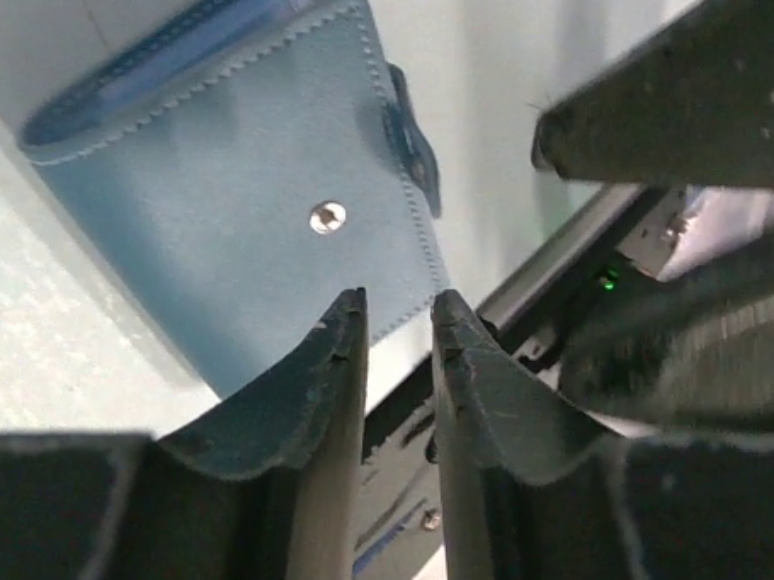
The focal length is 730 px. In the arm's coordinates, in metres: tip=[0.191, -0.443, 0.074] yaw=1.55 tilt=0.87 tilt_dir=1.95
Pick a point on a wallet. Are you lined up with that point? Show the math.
Wallet: pixel (232, 155)
Where the gripper would land, going straight down: (268, 228)
Error right in the image ≈ -0.005 m
Error up in the image ≈ 0.021 m
Image right, in the arm's axes = (cos(yaw), sin(yaw)) = (cos(1.55), sin(1.55)) = (0.021, 1.000)
Image up, in the arm's axes = (-sin(yaw), cos(yaw)) = (-1.000, 0.021)
Move = error right × image right + error up × image up = -0.005 × (0.021, 1.000) + 0.021 × (-1.000, 0.021) = (-0.021, -0.005) m
Goal = tip + move = (0.191, -0.443) + (-0.021, -0.005) = (0.170, -0.448) m
Distance to move = √((-0.021)² + (-0.005)²) = 0.022 m
Lined up (within 0.02 m)? 0.022 ≥ 0.02, so no
